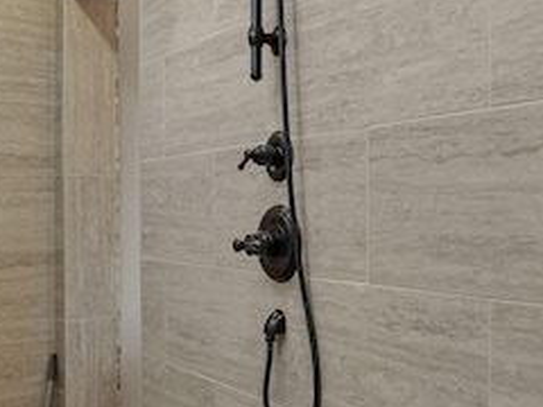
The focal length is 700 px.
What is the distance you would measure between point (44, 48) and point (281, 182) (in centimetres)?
190

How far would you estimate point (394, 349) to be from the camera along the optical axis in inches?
53.2

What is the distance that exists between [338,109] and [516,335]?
628 mm

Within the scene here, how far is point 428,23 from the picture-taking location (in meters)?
1.28

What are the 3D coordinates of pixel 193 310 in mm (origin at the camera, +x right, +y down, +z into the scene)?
(-219, 313, 2078)

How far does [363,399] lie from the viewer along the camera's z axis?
1.43m

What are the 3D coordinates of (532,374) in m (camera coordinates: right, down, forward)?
(0.42, 0.27, 1.08)

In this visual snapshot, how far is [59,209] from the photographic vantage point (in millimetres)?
3150

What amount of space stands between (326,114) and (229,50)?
18.8 inches

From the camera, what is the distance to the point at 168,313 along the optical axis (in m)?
2.22

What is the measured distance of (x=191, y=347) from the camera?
2.09 metres

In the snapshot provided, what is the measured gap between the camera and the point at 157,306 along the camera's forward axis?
2.28 m

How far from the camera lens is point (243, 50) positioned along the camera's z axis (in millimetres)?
1838

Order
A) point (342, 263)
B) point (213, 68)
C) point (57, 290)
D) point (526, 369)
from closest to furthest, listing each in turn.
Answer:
1. point (526, 369)
2. point (342, 263)
3. point (213, 68)
4. point (57, 290)

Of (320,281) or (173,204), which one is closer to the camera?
(320,281)

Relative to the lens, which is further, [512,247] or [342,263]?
[342,263]

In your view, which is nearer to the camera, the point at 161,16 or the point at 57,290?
the point at 161,16

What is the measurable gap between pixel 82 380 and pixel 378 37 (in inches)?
90.5

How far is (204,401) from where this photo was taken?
6.63 ft

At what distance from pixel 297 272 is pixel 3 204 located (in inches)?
74.4

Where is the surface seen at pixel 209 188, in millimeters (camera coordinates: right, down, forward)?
(-166, -41, 1992)

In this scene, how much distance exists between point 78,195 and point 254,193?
1.53m

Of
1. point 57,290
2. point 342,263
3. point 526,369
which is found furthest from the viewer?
point 57,290
